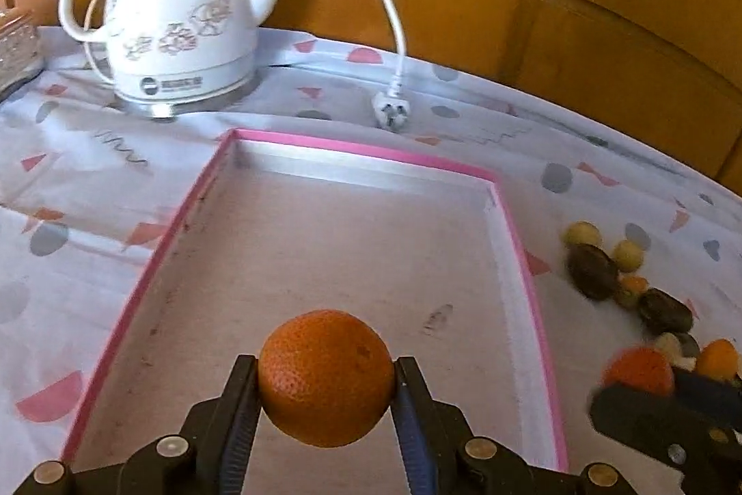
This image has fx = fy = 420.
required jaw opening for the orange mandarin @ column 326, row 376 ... 37 mm
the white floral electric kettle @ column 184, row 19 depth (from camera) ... 292 mm
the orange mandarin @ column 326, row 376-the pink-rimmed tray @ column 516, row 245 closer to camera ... the orange mandarin
